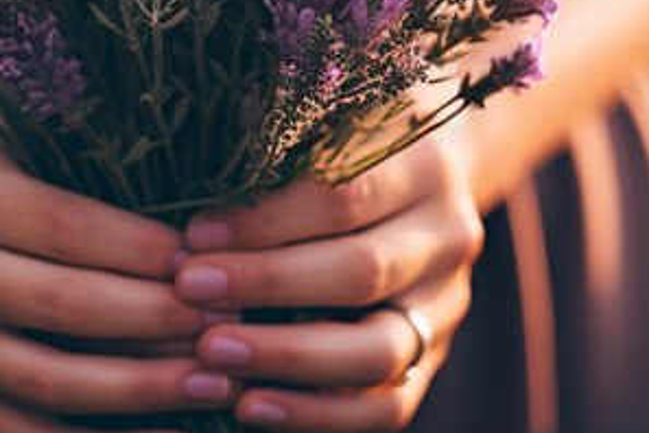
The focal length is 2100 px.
[INFO] width (the thin ring on finger): 1.8 centimetres.
